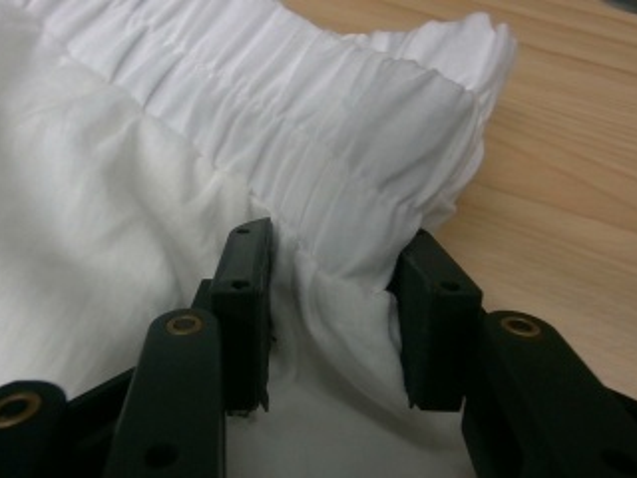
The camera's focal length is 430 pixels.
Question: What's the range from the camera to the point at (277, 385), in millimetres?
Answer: 91 mm

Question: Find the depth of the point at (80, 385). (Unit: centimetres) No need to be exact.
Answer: 9 cm

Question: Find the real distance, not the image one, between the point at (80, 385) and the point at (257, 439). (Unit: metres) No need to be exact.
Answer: 0.04 m

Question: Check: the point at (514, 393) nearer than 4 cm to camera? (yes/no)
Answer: no

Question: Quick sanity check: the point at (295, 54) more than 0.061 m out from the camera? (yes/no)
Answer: yes

